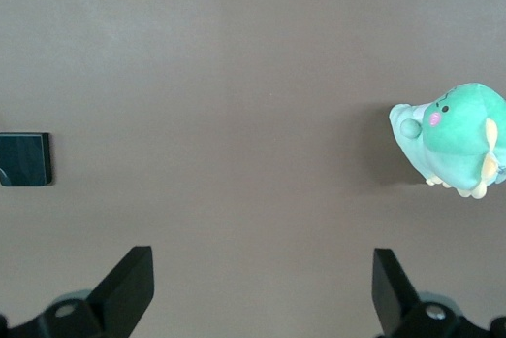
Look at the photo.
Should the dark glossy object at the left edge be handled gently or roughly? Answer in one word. Gently
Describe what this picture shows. A green and pale blue plush toy lies at the right and a dark, glossy box-like object is partly in view at the left on a plain greyish surface, with two black gripper fingers at the bottom.
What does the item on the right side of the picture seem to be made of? Soft plush fabric
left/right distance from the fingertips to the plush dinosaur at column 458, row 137 right 197 millimetres
